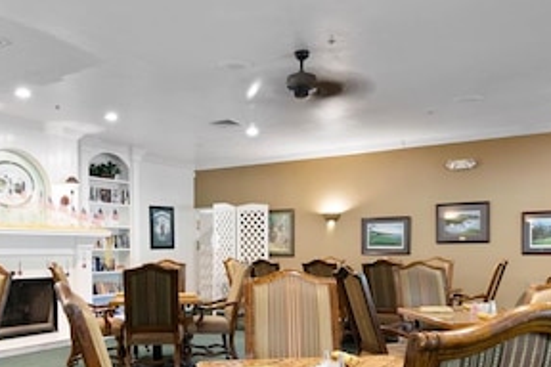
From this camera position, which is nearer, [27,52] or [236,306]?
[27,52]

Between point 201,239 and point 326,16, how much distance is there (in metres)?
6.33

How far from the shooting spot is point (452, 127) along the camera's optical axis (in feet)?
24.8

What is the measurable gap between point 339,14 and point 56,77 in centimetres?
270

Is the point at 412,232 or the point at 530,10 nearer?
the point at 530,10

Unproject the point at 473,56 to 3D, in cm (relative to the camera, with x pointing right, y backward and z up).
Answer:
(160, -495, 100)

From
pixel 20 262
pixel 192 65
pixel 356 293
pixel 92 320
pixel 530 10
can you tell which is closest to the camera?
pixel 92 320

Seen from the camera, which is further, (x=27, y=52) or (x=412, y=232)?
(x=412, y=232)

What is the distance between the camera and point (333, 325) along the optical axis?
2.79m

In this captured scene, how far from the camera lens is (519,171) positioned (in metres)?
7.75

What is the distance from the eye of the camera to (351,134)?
26.0ft

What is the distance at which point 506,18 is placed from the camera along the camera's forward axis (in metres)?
4.20

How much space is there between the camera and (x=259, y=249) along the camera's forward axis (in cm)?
922

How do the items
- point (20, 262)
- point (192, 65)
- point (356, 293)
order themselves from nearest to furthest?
point (356, 293), point (192, 65), point (20, 262)

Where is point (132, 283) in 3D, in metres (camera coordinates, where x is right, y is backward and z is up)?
(-1.29, -4.87, -0.91)

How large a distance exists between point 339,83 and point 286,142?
294 centimetres

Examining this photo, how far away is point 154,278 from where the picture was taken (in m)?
4.90

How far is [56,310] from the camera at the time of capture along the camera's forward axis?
6920mm

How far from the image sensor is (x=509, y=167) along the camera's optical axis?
781 cm

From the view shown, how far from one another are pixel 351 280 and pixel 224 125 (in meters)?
4.19

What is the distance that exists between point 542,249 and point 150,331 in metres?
5.26

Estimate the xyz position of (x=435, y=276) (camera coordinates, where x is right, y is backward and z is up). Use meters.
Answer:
(1.59, -5.70, -0.95)

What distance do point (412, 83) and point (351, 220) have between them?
3.54 m
